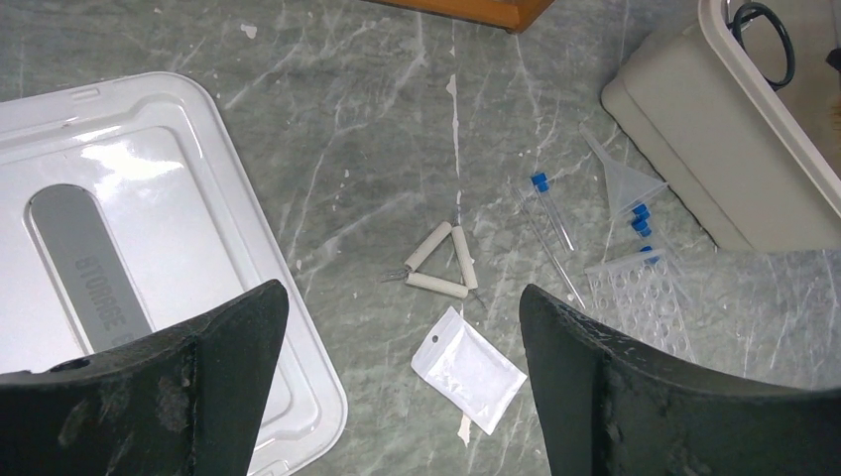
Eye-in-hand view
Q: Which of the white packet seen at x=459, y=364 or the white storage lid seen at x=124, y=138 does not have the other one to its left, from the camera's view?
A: the white storage lid
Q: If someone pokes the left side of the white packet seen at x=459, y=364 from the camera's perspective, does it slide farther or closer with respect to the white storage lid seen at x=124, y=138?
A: farther
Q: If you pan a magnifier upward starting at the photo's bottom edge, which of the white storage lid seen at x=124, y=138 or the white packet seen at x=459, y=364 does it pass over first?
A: the white packet
